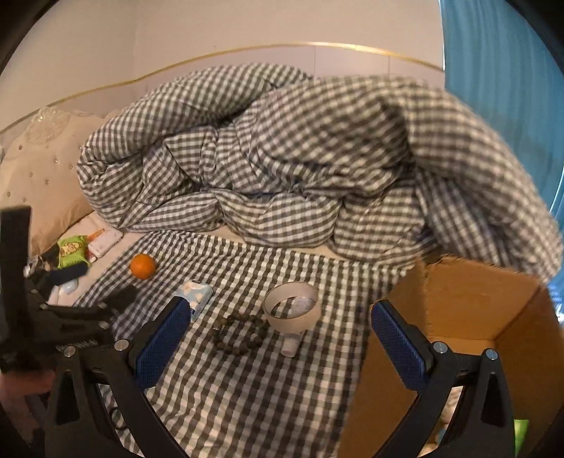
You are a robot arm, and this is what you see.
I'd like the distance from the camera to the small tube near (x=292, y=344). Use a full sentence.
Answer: Along the camera's viewing axis, the small tube near (x=292, y=344) is 27.4cm out.
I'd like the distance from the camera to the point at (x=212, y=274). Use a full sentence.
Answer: Along the camera's viewing axis, the point at (x=212, y=274) is 39.1cm out.
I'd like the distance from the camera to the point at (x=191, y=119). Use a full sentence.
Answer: Along the camera's viewing axis, the point at (x=191, y=119) is 39.0cm out.
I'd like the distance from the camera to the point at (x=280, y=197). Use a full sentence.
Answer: Along the camera's viewing axis, the point at (x=280, y=197) is 43.5cm out.
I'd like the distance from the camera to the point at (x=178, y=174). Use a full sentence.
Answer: Along the camera's viewing axis, the point at (x=178, y=174) is 46.2cm out.
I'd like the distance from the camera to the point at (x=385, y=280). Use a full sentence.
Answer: Along the camera's viewing axis, the point at (x=385, y=280) is 35.4cm out.
